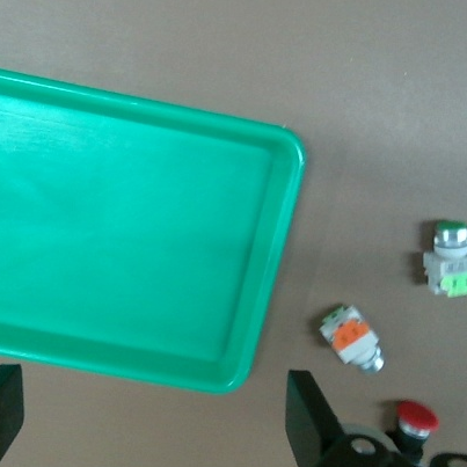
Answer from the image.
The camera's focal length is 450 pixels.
Which item is closer to the fingertips of the robot's gripper, the green-block button located at column 453, row 261 or the green tray located at column 88, row 220? the green tray
gripper close to the orange-block button located at column 352, row 337: should it move right or left to line up? right
If someone slid the green tray located at column 88, row 220 over to the orange-block button located at column 352, row 337, would it travel up or down in the frame? down
